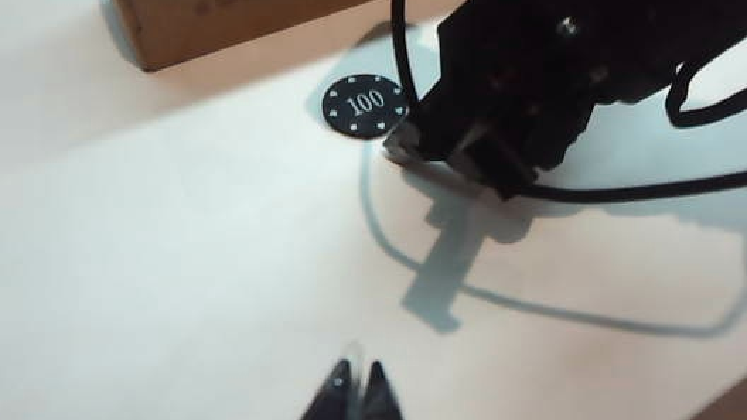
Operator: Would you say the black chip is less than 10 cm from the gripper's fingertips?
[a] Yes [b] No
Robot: b
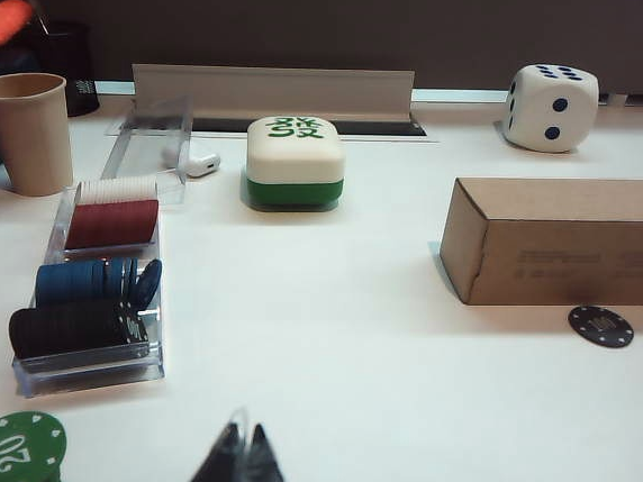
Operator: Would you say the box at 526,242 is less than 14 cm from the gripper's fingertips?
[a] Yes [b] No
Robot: b
